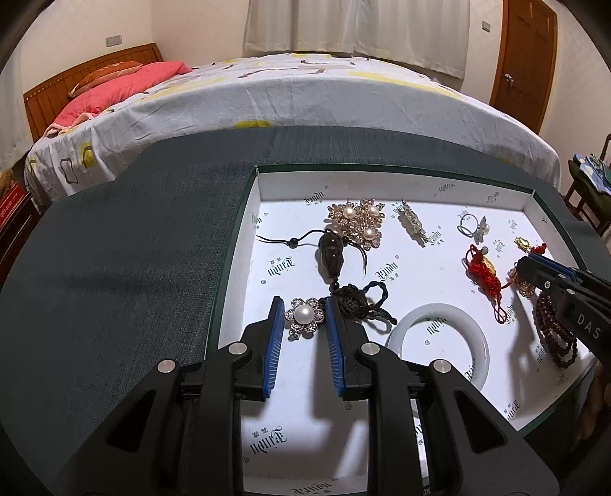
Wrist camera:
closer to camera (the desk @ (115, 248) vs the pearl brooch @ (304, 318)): The pearl brooch
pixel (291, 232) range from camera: 177 mm
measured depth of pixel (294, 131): 363 mm
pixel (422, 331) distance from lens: 123 mm
